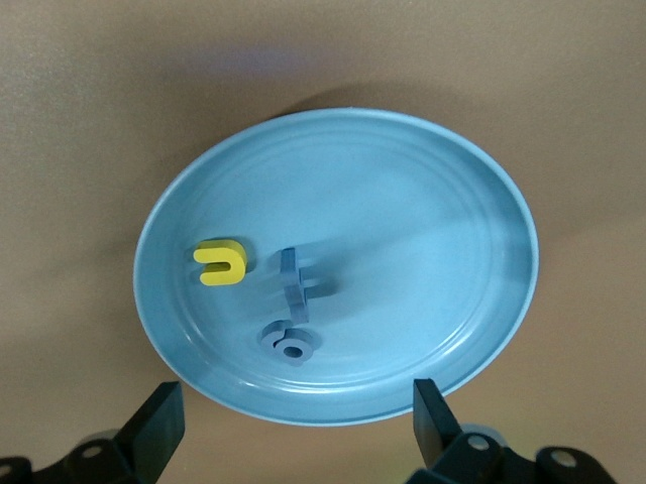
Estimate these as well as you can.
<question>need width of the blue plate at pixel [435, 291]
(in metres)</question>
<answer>Somewhere near 0.189 m.</answer>
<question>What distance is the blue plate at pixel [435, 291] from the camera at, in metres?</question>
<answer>The blue plate at pixel [435, 291] sits about 0.219 m away.</answer>
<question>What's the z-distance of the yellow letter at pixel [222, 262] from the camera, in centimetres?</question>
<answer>Its depth is about 20.0 cm.</answer>
